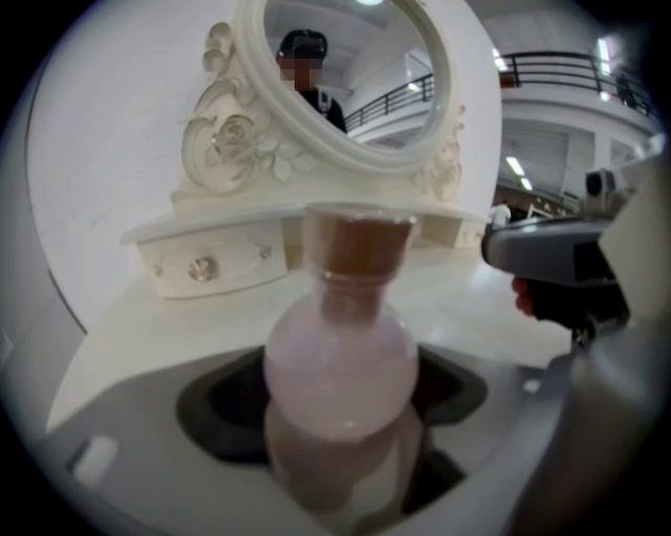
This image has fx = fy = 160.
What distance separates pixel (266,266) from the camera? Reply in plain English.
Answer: Roughly 0.171 m from the viewpoint.
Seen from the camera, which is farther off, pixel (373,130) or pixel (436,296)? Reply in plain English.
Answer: That's pixel (373,130).
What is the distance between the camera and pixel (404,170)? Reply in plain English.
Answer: Roughly 0.289 m from the viewpoint.
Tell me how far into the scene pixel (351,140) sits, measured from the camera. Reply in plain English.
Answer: Roughly 0.225 m.
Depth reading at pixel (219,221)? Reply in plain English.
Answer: About 0.123 m from the camera.
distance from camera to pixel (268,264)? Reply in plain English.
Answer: It's roughly 0.172 m from the lens.
